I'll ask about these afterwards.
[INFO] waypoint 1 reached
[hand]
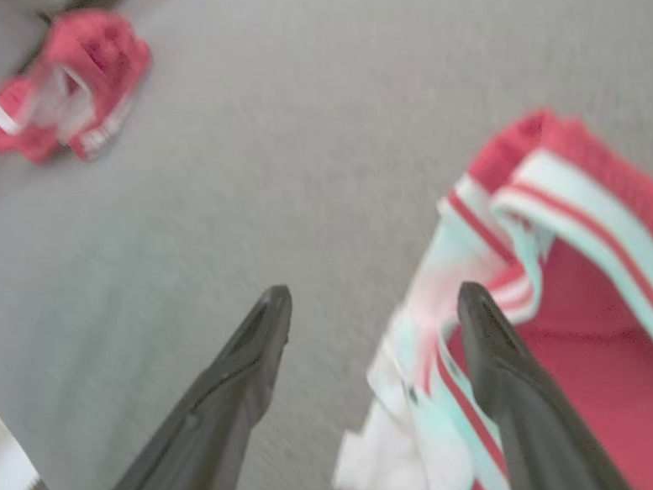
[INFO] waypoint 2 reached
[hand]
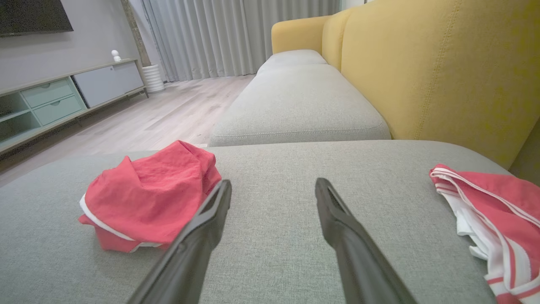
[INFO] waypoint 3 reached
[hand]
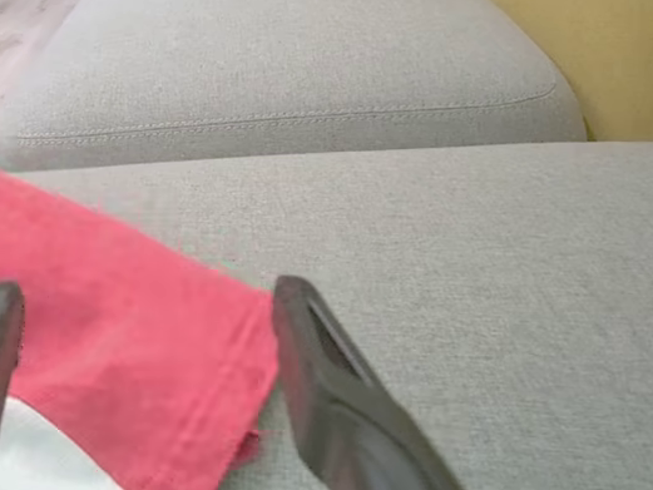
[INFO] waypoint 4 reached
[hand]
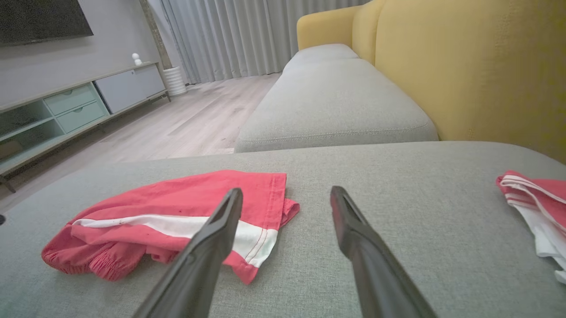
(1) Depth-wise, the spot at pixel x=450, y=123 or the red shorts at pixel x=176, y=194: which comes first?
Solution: red shorts at pixel x=176, y=194
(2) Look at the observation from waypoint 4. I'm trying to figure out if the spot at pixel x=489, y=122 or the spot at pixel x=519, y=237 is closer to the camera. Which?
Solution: spot at pixel x=519, y=237
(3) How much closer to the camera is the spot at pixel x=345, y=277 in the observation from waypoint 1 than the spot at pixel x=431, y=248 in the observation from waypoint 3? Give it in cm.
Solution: 11.4
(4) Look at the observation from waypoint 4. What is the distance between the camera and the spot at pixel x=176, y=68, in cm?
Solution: 288.8
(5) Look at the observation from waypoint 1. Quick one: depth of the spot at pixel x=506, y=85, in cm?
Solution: 21.2
